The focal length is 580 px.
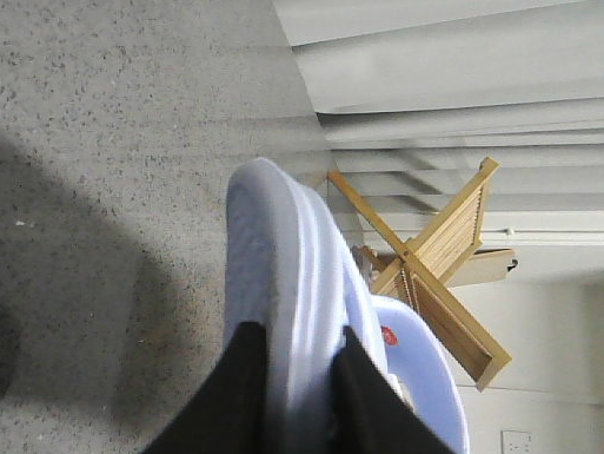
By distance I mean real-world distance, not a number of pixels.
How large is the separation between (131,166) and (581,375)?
168.9cm

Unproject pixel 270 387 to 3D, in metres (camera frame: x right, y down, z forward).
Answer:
(-0.005, 0.026, 0.096)

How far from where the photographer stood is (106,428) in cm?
33.0

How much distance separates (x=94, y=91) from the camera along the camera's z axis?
1.025 feet

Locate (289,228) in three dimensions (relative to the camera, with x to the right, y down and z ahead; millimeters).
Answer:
(-2, 0, 110)

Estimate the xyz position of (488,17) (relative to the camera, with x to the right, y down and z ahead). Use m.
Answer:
(0.216, -0.244, 0.672)

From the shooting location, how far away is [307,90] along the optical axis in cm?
83.8

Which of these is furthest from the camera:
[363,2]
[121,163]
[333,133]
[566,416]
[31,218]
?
[566,416]

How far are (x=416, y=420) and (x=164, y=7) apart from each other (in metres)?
0.373

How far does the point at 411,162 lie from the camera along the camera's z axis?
1.069m

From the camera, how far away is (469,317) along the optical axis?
33.17 inches

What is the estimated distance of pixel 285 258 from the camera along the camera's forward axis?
10.6 cm

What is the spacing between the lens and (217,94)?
0.486m

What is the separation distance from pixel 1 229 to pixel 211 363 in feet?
0.868

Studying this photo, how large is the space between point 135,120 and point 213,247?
6.02 inches

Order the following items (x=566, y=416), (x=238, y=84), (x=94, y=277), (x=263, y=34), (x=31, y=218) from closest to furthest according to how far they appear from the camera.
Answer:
(x=31, y=218)
(x=94, y=277)
(x=238, y=84)
(x=263, y=34)
(x=566, y=416)

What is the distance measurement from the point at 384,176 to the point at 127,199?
2.716 feet

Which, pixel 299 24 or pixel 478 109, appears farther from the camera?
pixel 478 109

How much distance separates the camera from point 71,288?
0.967 ft

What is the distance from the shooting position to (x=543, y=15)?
661mm

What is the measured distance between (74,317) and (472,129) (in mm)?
747

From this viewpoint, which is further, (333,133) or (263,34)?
(333,133)

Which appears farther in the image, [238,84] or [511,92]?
[511,92]
